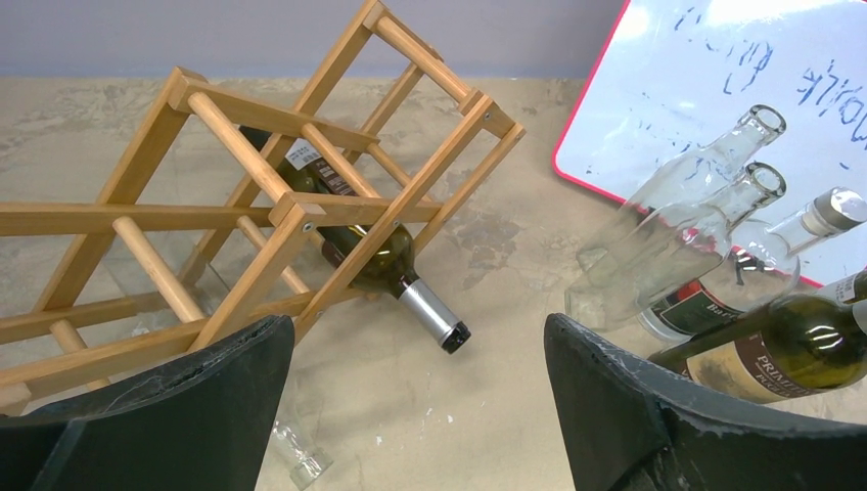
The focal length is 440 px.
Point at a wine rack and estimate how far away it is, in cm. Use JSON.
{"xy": [106, 220], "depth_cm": 28.5}
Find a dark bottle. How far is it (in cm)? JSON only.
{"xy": [786, 353], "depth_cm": 32.6}
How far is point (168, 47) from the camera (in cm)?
53.1
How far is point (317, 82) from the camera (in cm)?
34.6
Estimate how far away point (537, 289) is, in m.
0.52
